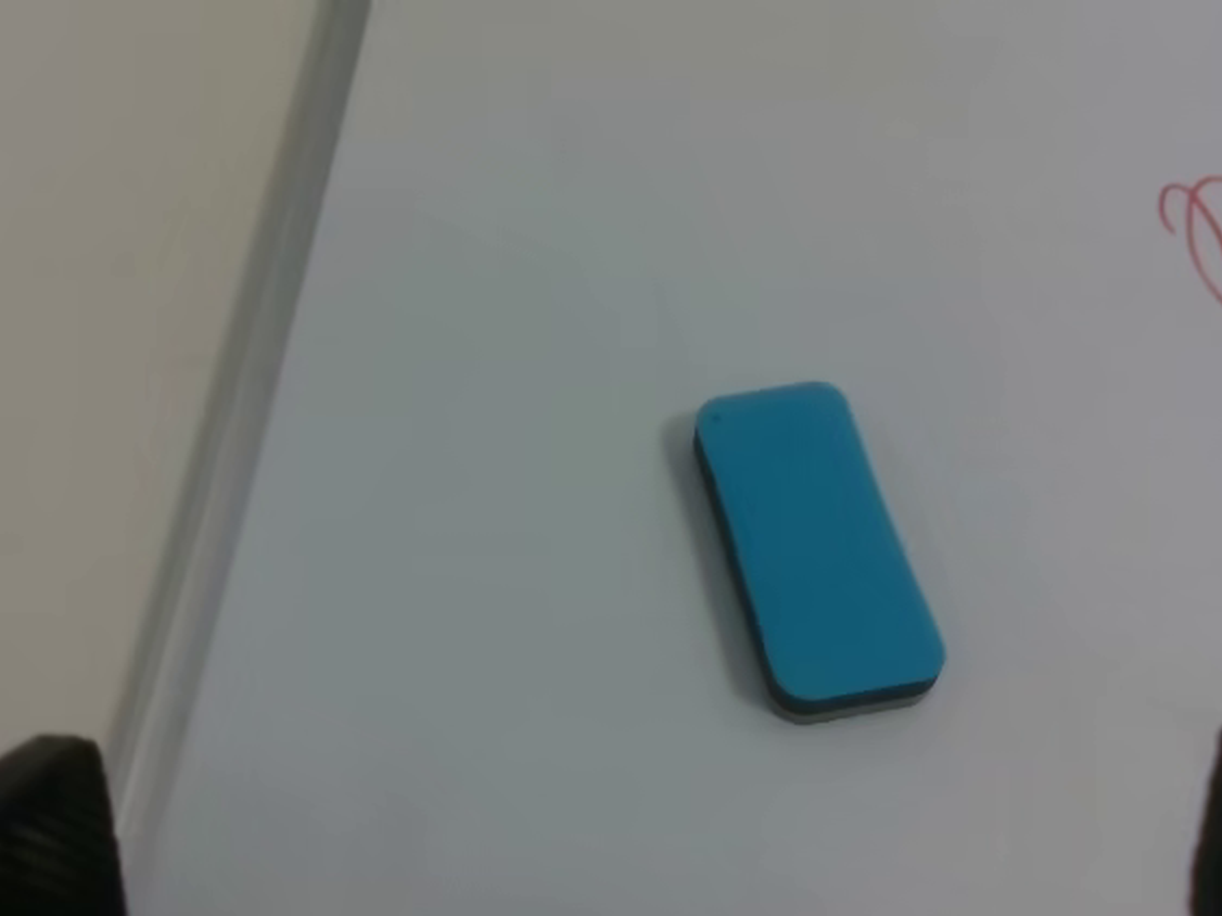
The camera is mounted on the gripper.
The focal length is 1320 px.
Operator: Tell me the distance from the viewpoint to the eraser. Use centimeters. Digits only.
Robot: 39.6
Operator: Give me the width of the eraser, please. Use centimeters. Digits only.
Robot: 5.1
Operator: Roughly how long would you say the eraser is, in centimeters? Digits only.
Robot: 10.8
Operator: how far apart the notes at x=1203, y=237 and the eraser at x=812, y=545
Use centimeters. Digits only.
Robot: 20.0
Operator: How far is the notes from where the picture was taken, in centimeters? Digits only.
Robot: 47.0
